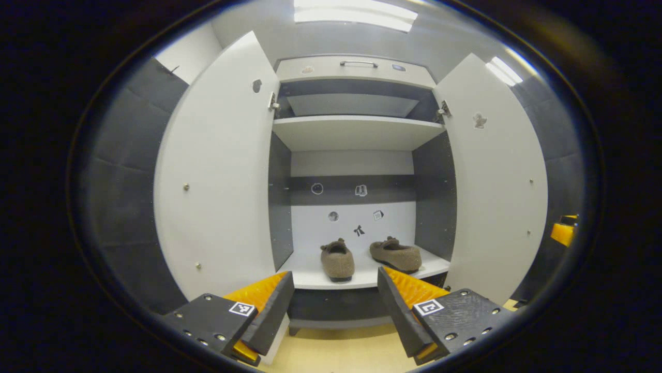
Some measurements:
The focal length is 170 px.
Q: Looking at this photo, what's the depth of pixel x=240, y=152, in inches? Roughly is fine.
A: 10 inches
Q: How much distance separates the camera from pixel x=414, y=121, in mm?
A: 383 millimeters
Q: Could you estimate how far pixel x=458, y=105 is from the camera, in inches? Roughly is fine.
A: 12 inches
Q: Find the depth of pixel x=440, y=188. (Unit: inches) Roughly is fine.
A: 18 inches
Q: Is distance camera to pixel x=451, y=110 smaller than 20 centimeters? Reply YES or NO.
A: NO
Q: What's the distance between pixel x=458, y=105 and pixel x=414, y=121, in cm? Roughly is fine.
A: 16 centimeters
